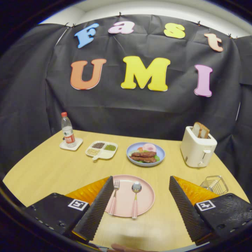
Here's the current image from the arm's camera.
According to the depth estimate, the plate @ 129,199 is 304 mm from the camera.
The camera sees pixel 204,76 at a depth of 644 mm.
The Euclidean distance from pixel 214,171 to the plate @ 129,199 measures 442 mm.
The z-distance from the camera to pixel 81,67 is 760 mm.
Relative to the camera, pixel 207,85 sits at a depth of 664 mm.
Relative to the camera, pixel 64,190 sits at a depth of 315 mm.
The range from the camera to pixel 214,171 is 387 mm.
